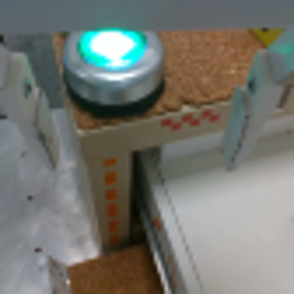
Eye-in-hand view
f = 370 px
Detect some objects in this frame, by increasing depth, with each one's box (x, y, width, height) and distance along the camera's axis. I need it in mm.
- wooden cork-topped shelf: [74, 28, 188, 102], 288 mm
- yellow object: [252, 28, 32, 18], 299 mm
- white drawer: [140, 133, 154, 161], 335 mm
- brown cork block: [70, 245, 94, 49], 418 mm

